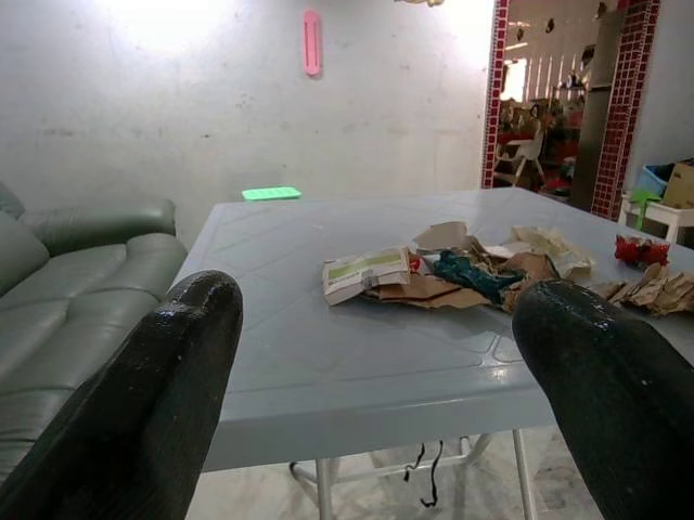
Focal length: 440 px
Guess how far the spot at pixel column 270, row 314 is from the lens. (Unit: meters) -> 0.462 m or so.
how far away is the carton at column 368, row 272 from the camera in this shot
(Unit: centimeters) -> The depth is 47.9 cm.
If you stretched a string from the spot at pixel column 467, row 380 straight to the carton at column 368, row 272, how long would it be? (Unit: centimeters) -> It comes to 17.3 cm.
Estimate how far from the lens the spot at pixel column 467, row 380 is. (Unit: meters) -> The spot at pixel column 467, row 380 sits about 0.345 m away.
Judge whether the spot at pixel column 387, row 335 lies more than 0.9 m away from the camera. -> No
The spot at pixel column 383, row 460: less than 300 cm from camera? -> Yes
